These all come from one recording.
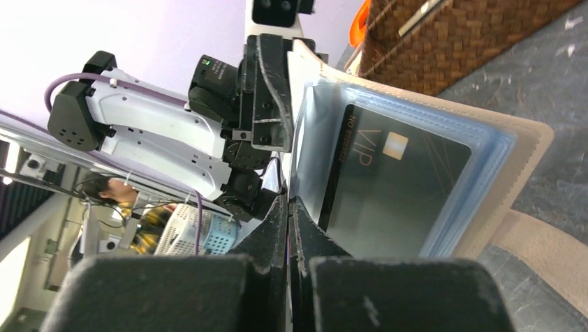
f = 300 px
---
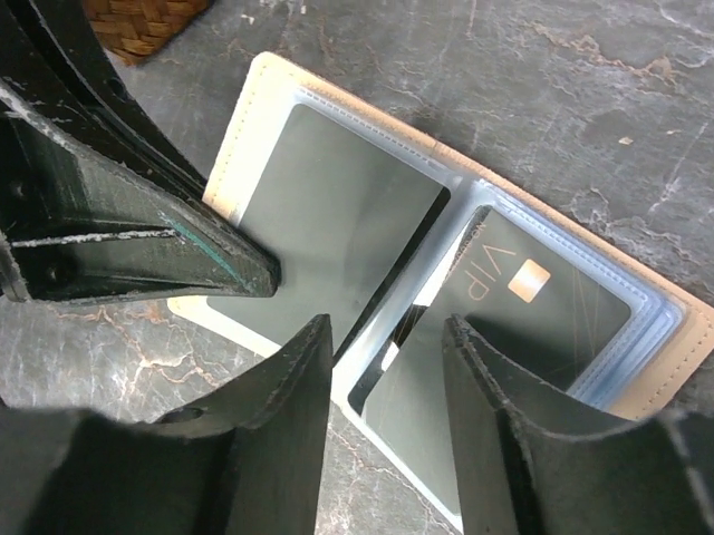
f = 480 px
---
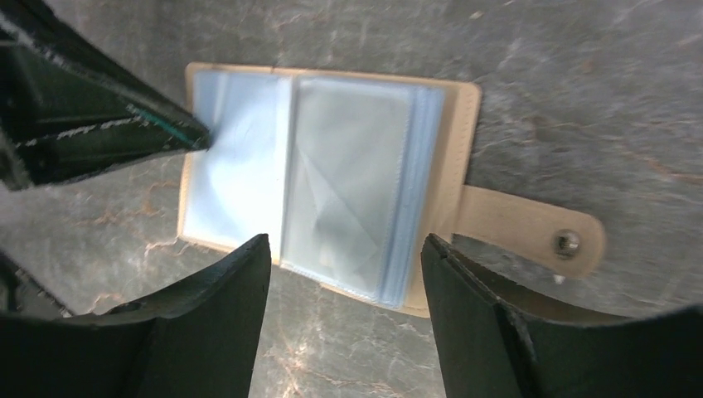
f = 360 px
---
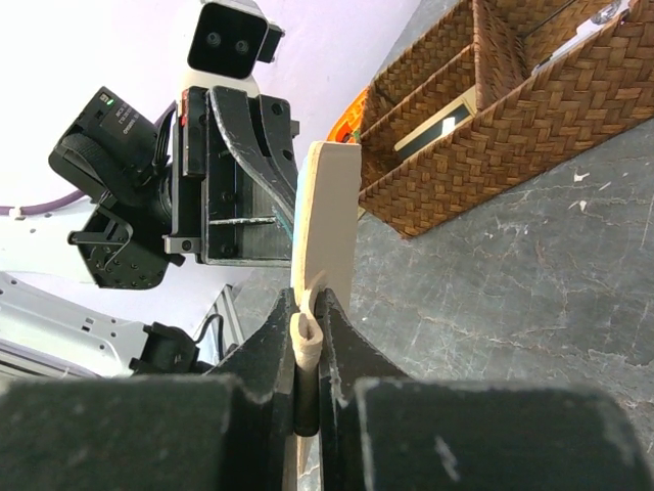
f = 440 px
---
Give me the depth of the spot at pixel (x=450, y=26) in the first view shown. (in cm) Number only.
26.5
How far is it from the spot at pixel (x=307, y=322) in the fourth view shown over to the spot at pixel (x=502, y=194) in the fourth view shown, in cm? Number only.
30.9
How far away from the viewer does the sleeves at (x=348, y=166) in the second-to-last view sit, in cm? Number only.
16.7
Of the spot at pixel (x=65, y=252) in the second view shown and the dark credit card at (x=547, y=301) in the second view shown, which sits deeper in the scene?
spot at pixel (x=65, y=252) in the second view shown
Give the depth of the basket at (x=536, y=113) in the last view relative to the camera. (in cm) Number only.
30.3
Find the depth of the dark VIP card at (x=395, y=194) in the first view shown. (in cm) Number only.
14.5
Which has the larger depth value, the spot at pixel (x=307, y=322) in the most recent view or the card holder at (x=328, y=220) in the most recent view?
card holder at (x=328, y=220) in the most recent view
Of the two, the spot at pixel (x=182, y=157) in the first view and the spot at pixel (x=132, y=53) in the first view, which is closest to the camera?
spot at pixel (x=182, y=157) in the first view
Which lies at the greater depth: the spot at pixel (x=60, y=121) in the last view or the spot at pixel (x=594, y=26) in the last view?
spot at pixel (x=60, y=121) in the last view
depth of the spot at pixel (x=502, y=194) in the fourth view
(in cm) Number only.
37.2
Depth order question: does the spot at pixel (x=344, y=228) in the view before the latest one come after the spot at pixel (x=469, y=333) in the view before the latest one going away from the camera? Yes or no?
yes
